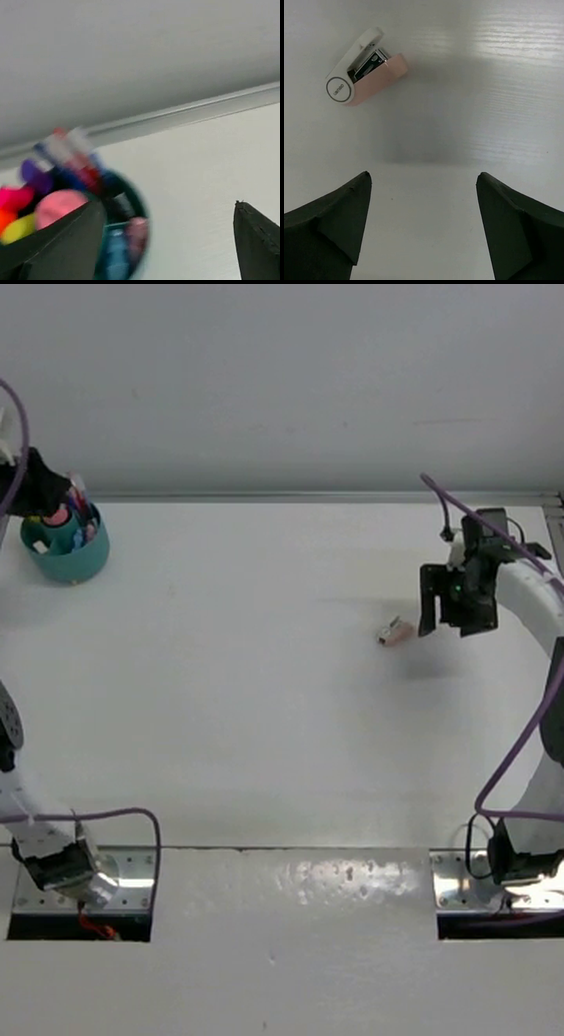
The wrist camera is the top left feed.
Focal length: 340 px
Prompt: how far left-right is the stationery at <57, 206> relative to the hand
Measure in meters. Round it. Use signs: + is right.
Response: -0.09

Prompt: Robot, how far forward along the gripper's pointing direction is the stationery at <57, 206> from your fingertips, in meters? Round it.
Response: 0.07

